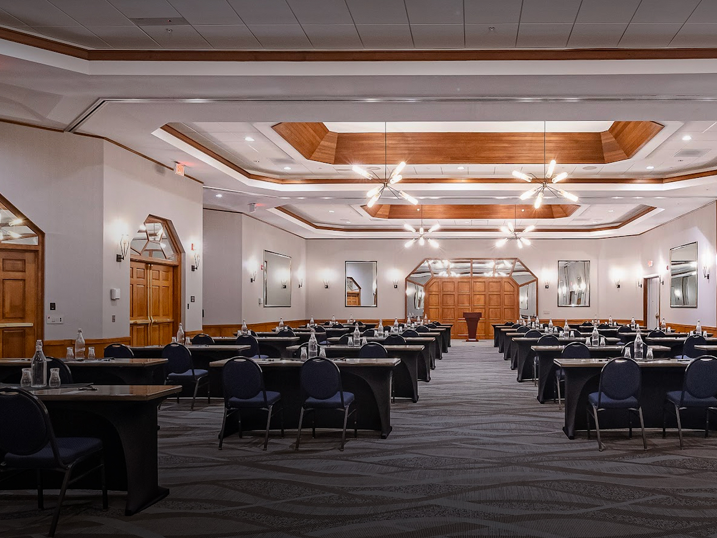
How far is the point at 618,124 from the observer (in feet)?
38.2

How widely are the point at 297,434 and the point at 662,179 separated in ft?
33.2

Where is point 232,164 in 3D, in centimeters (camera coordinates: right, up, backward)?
(-223, 191, -1378)

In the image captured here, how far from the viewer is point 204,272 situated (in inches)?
712

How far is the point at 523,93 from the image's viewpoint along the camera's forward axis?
7.71 metres

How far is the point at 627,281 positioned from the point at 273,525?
20.3 meters

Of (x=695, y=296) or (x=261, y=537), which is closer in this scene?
(x=261, y=537)

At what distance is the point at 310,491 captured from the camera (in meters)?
5.03

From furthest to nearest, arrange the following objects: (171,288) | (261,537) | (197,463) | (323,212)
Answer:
(323,212)
(171,288)
(197,463)
(261,537)

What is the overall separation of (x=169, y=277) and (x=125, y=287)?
7.20 feet

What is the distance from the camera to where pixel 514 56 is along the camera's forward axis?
23.2 feet

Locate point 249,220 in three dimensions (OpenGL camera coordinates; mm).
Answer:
(-2636, 1218, -18849)

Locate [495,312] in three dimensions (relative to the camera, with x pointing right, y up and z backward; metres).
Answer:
(4.67, -1.48, -24.16)

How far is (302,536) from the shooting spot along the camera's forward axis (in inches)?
160

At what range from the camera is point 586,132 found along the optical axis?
12433 mm

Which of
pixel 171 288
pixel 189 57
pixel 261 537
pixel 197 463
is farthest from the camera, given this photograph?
pixel 171 288

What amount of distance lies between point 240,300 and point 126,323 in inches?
241

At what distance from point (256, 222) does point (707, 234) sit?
11205 millimetres

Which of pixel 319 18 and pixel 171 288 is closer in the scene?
pixel 319 18

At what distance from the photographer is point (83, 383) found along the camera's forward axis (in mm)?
6013

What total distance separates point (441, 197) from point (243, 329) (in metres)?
4.93

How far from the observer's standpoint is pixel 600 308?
74.9 feet

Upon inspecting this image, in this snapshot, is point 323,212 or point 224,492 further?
point 323,212
